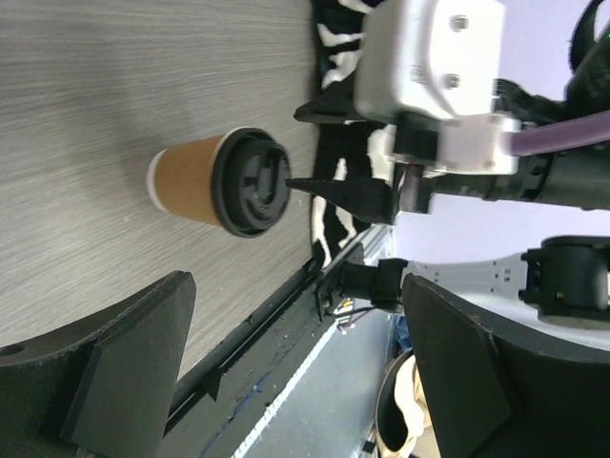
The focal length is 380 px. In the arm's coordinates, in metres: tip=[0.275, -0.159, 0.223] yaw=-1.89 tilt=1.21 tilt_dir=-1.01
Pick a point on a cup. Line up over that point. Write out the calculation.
Cup: pixel (223, 180)
Spot straight below the gripper: (37, 246)
Gap right in the picture: about 0.082 m
Gap up in the picture: about 0.046 m
Picture right, in the arm's axes = (cos(yaw), sin(yaw)) = (cos(-1.89), sin(-1.89)) = (-0.314, -0.949)
Picture up, in the arm's axes = (-sin(yaw), cos(yaw)) = (0.949, -0.314)
Move = gap right * picture right + gap up * picture up = 0.082 * (-0.314, -0.949) + 0.046 * (0.949, -0.314) = (0.018, -0.092) m
New position = tip + move = (0.275, -0.159) + (0.018, -0.092) = (0.293, -0.251) m
Distance to move = sqrt(0.018^2 + (-0.092)^2) = 0.094 m
Lined up to begin with (within 0.02 m)? 0.094 >= 0.02, so no
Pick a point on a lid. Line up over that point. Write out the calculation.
Lid: pixel (251, 195)
Spot straight below the gripper: (37, 246)
Gap right in the picture: about 0.100 m
Gap up in the picture: about 0.036 m
Picture right, in the arm's axes = (cos(yaw), sin(yaw)) = (cos(-1.89), sin(-1.89)) = (-0.314, -0.949)
Picture up, in the arm's axes = (-sin(yaw), cos(yaw)) = (0.949, -0.314)
Move = gap right * picture right + gap up * picture up = 0.100 * (-0.314, -0.949) + 0.036 * (0.949, -0.314) = (0.003, -0.106) m
New position = tip + move = (0.275, -0.159) + (0.003, -0.106) = (0.278, -0.265) m
Distance to move = sqrt(0.003^2 + (-0.106)^2) = 0.106 m
Lined up to begin with (within 0.02 m)? 0.106 >= 0.02, so no
